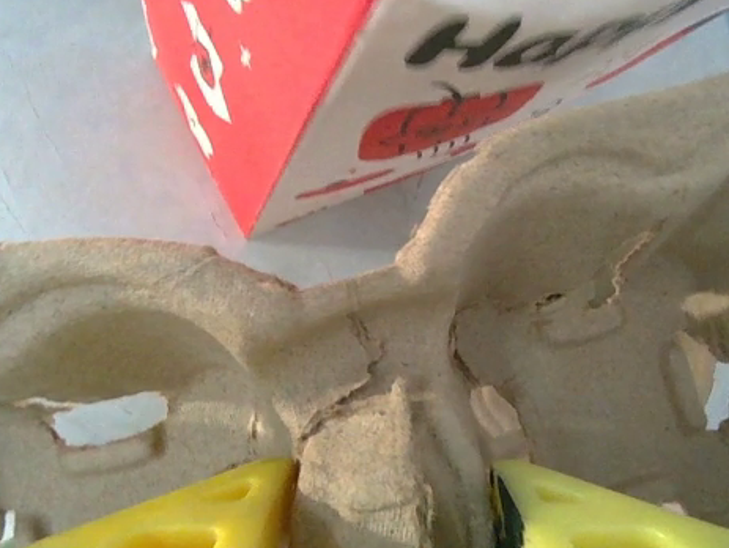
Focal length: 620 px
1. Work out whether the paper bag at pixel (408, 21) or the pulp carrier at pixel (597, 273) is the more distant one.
The pulp carrier.
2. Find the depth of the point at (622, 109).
Around 0.086m.
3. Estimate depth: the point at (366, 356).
Around 0.082m.
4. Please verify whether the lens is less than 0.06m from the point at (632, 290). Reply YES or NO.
NO.
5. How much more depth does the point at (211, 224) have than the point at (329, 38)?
Around 0.224m.
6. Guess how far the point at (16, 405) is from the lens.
Around 0.099m.
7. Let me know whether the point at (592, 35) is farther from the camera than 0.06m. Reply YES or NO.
YES.
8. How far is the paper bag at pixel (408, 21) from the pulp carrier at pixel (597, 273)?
Around 0.059m.
